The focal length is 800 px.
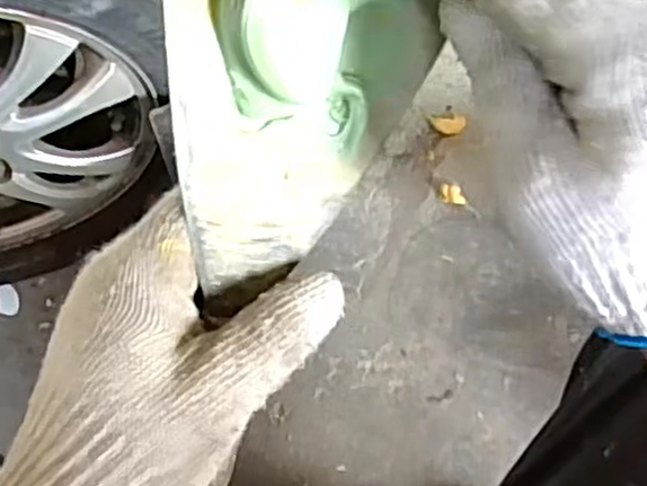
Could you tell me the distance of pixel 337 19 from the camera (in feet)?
0.80

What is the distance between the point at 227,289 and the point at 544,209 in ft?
0.35

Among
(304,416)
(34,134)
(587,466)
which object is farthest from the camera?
(304,416)

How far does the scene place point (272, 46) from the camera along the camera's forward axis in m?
0.24

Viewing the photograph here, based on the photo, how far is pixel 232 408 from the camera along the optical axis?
24.8 centimetres

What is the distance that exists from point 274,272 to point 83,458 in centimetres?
8.9

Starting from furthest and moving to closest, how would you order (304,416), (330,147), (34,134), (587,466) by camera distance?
1. (304,416)
2. (34,134)
3. (587,466)
4. (330,147)

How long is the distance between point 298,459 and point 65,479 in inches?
25.42

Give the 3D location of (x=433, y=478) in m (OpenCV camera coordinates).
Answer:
(0.115, 0.249, 0.855)

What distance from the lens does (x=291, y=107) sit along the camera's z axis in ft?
0.84

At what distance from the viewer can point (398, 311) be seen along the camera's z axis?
933 millimetres

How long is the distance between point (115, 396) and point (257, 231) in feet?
0.24

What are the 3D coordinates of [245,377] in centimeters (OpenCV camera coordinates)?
(-2.5, 4.2, 25.2)

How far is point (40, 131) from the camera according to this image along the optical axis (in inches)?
27.69

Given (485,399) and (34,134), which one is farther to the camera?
(485,399)

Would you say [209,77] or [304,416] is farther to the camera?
[304,416]

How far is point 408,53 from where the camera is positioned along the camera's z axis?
278 mm

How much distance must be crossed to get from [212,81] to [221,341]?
8.1cm

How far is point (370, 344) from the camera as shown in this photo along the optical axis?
918 mm

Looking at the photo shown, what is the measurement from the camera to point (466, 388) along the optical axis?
90.0cm

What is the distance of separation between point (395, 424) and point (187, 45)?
2.297 feet

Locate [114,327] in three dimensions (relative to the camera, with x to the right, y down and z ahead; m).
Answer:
(-0.064, 0.026, 0.244)

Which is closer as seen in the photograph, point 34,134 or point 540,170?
point 540,170
